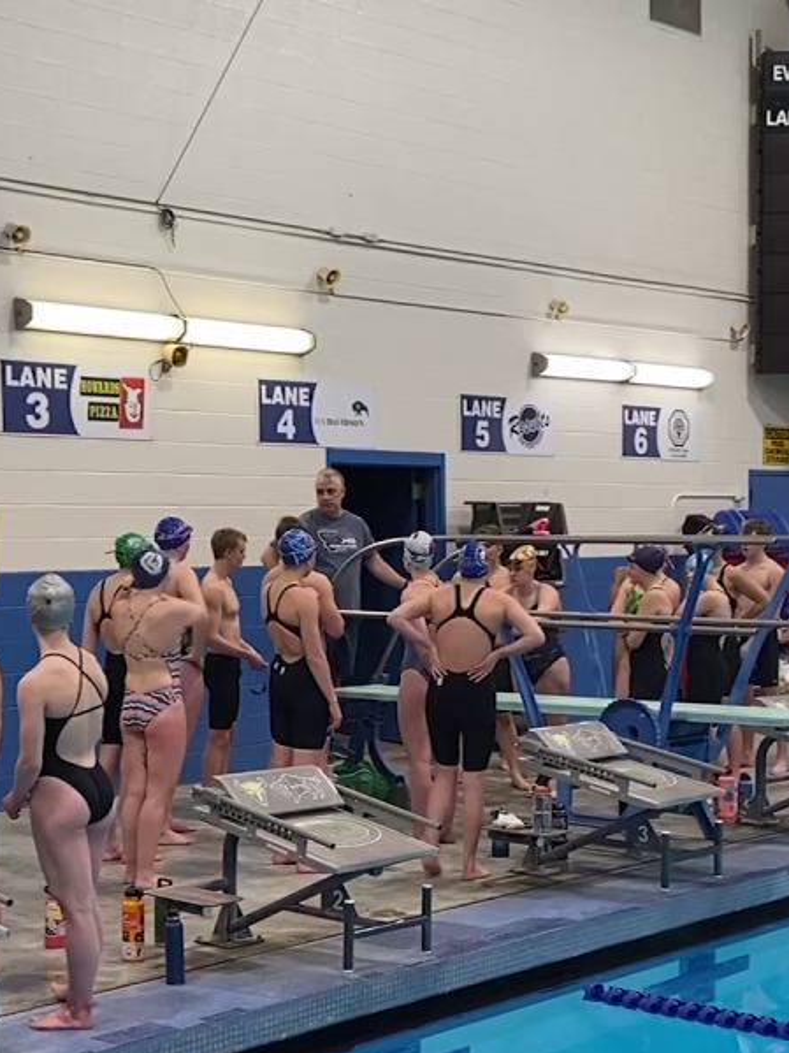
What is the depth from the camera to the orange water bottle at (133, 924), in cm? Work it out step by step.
Edge pixels: (133, 886), (133, 962)
Physical size parallel to the image plane ≈ 28.7 cm
Size in the image = 962 - 886 = 76 px
Focal length ≈ 1730 px
Distance = focal length * physical size / size in the image = 1730 * 28.7 / 76 = 653.3 cm
